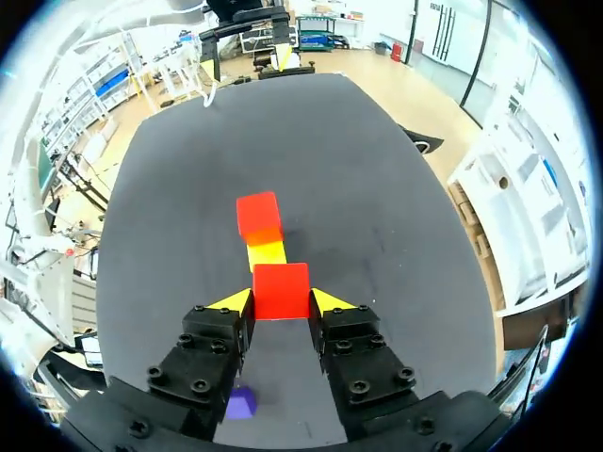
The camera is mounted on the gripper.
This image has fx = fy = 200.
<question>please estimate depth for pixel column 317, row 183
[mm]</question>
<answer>About 298 millimetres.</answer>
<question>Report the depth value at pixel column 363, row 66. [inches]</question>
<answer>Around 90.6 inches.</answer>
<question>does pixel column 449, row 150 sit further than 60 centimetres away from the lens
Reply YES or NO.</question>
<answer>YES</answer>
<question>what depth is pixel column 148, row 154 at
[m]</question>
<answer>0.368 metres from the camera.</answer>
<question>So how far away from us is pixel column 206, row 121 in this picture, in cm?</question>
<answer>Around 40.0 centimetres.</answer>
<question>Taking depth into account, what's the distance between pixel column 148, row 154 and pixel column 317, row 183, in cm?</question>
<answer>Straight line: 39.4 centimetres.</answer>
